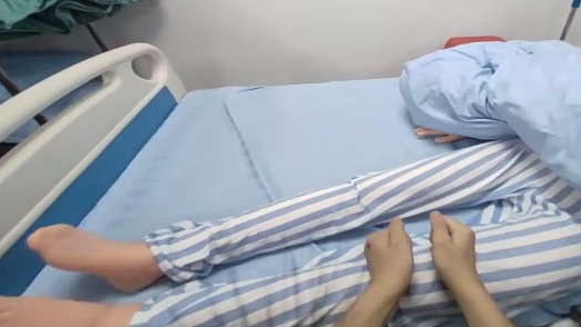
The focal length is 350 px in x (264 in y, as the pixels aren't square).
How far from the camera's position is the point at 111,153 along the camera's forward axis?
926mm

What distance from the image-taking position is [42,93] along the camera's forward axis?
2.510 ft

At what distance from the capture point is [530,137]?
20.36 inches

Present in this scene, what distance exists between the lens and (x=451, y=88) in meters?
0.669

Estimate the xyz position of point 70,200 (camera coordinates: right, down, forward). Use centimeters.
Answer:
(-36.8, 6.5, 83.8)

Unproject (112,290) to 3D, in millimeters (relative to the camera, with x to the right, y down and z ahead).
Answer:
(-241, 231, 731)

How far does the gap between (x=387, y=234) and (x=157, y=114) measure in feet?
2.666

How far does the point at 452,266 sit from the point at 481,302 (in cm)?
5.4

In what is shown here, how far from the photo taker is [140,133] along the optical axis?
102.2cm

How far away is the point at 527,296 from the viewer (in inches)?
19.23

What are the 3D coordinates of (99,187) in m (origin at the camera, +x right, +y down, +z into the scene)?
(-0.356, 0.041, 0.906)

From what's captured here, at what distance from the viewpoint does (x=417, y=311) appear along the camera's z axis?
0.508 meters

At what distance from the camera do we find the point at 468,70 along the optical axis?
0.650 meters

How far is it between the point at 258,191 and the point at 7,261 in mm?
348

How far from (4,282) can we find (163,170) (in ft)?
0.992

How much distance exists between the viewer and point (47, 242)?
0.622 meters
